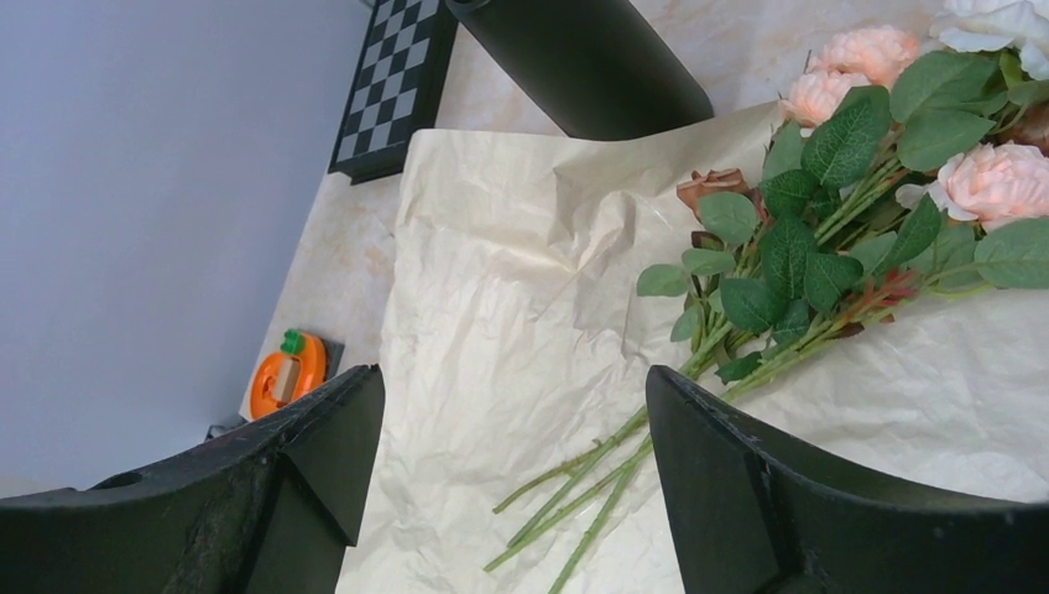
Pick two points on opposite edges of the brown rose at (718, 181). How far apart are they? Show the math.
True size ~ 4.2 cm
Edges: (683, 201), (740, 170)
Size in pixels = sqrt((740 - 683)**2 + (201 - 170)**2) = 65 px
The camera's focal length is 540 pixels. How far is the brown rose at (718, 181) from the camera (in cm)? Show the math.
Depth = focal length * true size / size in pixels = 540 * 4.2 / 65 = 34.9 cm
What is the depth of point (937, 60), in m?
0.27
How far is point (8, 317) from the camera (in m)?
0.63
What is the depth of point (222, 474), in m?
0.07
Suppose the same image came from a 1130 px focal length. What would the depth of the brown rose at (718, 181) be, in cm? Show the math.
Depth = focal length * true size / size in pixels = 1130 * 4.2 / 65 = 73.0 cm
